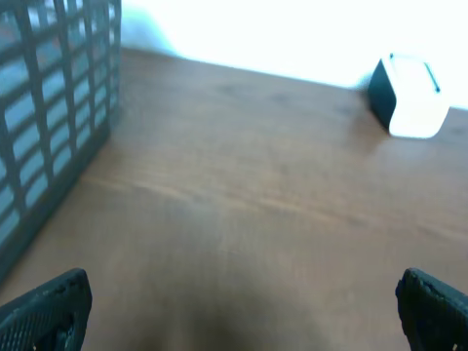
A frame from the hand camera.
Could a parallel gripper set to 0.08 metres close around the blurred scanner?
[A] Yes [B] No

B

